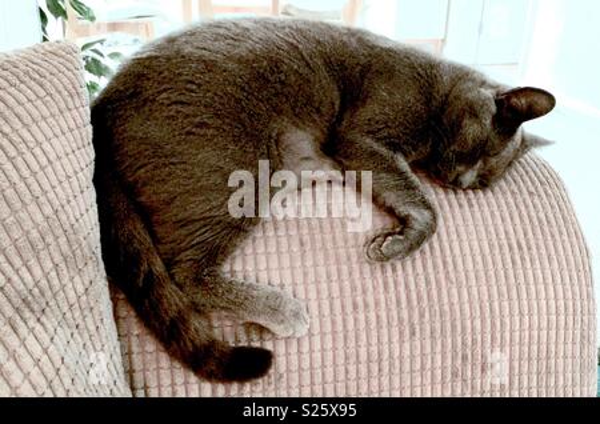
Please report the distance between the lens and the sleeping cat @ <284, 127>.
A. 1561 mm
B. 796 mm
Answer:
B.
